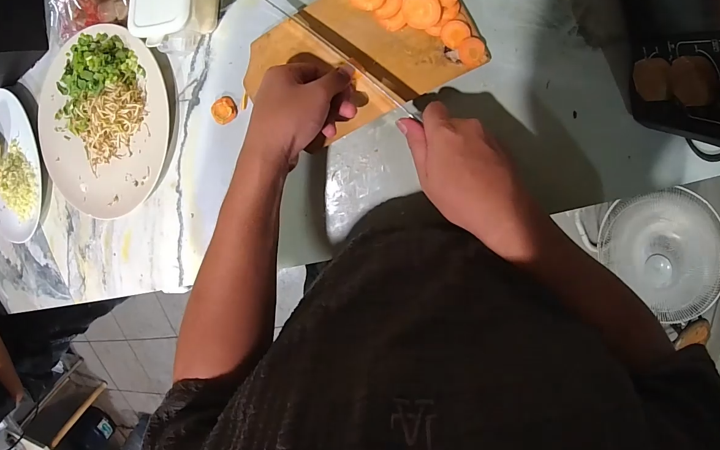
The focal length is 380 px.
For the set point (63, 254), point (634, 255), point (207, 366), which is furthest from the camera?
point (634, 255)

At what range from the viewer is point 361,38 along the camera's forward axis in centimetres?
32.9

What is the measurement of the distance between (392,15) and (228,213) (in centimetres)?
23.3

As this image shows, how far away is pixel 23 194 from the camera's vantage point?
41.9cm

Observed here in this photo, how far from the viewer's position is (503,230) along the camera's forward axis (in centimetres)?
27.1

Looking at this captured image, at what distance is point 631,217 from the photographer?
1.064 metres

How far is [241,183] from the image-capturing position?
11.13 inches

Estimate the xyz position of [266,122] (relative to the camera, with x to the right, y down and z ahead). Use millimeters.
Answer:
(-72, -80, 280)

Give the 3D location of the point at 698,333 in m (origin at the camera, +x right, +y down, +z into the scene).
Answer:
(1.499, 0.463, 1.101)

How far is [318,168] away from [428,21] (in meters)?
0.187

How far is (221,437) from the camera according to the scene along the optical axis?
0.204 metres

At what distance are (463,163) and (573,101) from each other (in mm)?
180

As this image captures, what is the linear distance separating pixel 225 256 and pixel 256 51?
0.211 metres

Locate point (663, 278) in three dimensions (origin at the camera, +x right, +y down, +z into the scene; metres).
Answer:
(0.943, 0.157, 0.878)

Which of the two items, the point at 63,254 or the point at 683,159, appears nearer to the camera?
the point at 683,159

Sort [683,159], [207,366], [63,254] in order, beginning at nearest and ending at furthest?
[207,366]
[683,159]
[63,254]

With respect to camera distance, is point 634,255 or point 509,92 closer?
point 509,92

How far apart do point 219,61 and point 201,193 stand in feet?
0.508

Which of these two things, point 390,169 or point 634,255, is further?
point 634,255

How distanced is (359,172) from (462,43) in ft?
0.557

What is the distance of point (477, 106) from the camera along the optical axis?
0.358 meters

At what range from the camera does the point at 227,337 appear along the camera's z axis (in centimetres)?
28.0

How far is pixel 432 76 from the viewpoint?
33.8cm
